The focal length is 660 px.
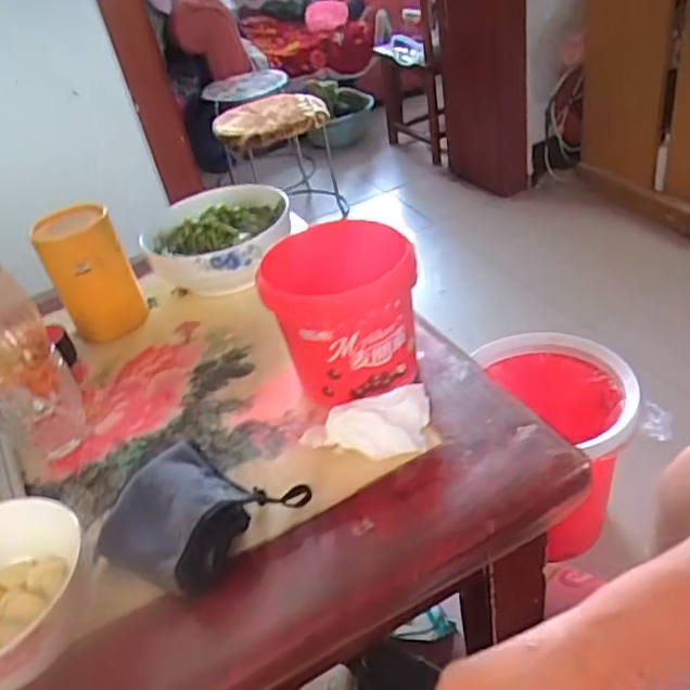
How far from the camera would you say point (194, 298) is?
2.581ft

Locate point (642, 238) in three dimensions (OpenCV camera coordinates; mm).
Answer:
(695, -249, 1546)

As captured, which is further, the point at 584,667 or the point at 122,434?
the point at 122,434

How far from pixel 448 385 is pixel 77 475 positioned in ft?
1.118

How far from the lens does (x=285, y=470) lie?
522 millimetres

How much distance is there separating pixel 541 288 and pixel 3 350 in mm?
1249

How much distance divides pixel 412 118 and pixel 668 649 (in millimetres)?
2406

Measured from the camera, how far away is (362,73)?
98.10 inches

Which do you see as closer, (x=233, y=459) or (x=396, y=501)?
(x=396, y=501)

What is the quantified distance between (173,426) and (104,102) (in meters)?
0.992

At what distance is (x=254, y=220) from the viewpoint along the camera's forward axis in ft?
2.687

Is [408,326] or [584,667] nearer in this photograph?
[584,667]

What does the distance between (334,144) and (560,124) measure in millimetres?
809

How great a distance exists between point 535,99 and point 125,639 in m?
1.690

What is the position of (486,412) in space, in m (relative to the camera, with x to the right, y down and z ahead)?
(0.117, 0.056, 0.549)

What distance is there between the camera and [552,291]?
156.3 centimetres

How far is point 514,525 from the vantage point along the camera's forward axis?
480mm

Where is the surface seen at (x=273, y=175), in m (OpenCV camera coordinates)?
(-0.256, -0.611, 2.383)

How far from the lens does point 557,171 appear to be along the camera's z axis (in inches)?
73.97

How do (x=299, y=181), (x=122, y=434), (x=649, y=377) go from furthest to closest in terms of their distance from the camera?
(x=299, y=181) > (x=649, y=377) > (x=122, y=434)

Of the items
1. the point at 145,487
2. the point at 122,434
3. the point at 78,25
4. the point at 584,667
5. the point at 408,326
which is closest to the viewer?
the point at 584,667

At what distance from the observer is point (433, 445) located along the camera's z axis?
0.531 meters

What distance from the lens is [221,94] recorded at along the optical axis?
89.06 inches
